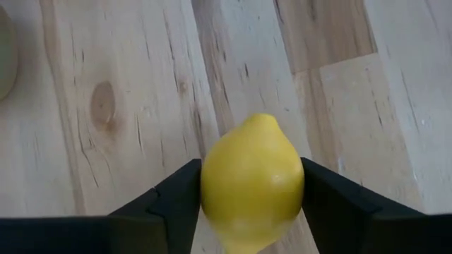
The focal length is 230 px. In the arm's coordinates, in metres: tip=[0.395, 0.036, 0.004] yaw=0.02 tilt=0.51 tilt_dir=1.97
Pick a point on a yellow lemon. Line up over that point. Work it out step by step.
Yellow lemon: at (252, 179)
Going straight down, the gripper lands at: (252, 165)
Error right in the image ≈ 0.003 m
Error up in the image ≈ -0.004 m
Image right, in the arm's axes = (cos(yaw), sin(yaw)) = (cos(0.02), sin(0.02)) = (1.000, 0.020)
Image up, in the arm's axes = (-sin(yaw), cos(yaw)) = (-0.020, 1.000)
Move = error right × image right + error up × image up = 0.003 × (1.000, 0.020) + (-0.004) × (-0.020, 1.000) = (0.003, -0.004) m
Goal = tip + move = (0.395, 0.036) + (0.003, -0.004) = (0.398, 0.032) m
Length of the move = √(0.003² + (-0.004)²) = 0.005 m
Already lined up (within 0.02 m)? 0.005 < 0.02, so yes
